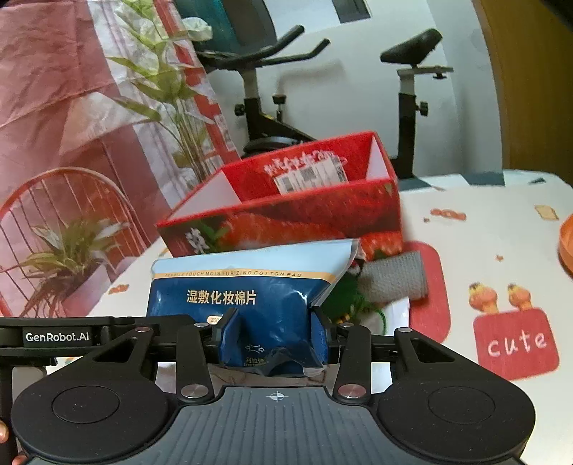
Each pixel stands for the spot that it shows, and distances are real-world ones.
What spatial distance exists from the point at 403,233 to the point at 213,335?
1.073 feet

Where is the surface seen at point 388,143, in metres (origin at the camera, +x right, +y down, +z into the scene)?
(0.502, -0.472, 1.050)

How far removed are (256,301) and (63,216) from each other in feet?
1.67

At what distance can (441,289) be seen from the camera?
0.814ft

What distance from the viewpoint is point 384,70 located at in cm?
86.5

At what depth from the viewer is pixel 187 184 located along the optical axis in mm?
752

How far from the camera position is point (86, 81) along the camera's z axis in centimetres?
41.8

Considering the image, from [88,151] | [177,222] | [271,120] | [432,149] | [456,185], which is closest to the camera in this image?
[177,222]

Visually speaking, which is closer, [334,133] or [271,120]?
[271,120]

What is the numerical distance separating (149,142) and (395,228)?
25.35 inches

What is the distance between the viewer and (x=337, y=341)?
99 mm

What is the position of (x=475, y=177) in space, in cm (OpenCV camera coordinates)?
(40.0, -14.5, 41.1)

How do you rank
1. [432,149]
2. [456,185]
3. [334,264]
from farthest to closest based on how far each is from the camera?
[432,149], [456,185], [334,264]

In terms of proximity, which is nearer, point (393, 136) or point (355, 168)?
point (355, 168)

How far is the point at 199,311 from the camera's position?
0.561 feet

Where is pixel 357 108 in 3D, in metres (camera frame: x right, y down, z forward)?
(0.361, -0.618, 1.013)

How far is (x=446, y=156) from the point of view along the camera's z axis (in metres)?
0.98

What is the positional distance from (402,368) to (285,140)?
3.293 feet

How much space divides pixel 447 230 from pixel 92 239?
663 millimetres

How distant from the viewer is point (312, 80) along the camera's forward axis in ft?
3.32

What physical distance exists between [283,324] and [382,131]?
45.21 inches

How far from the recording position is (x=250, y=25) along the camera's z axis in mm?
1039

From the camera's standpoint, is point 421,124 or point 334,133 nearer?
point 421,124
